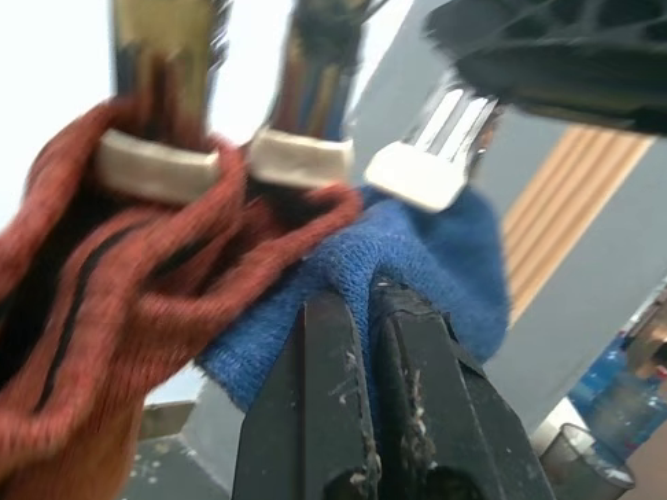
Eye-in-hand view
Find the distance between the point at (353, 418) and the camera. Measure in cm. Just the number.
6.3

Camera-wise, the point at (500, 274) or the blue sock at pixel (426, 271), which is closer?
blue sock at pixel (426, 271)

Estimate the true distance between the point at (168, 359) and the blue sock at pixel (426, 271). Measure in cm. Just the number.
5.3

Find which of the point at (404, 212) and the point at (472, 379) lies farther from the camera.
point at (404, 212)

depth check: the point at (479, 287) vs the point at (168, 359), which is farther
point at (479, 287)

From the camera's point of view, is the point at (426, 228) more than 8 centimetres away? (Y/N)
Y

